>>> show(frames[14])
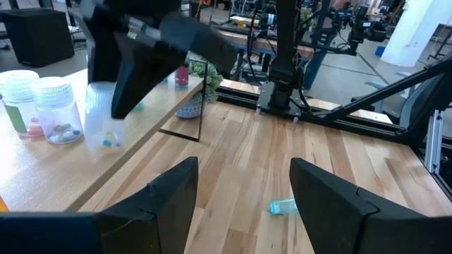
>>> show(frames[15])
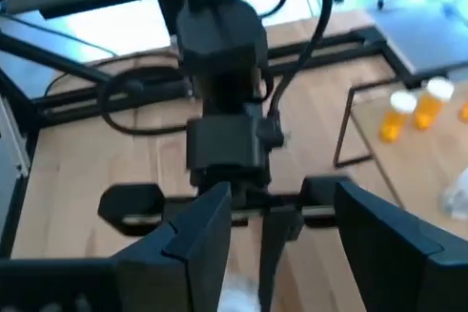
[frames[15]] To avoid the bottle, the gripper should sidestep left.
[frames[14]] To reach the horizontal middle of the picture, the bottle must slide right.
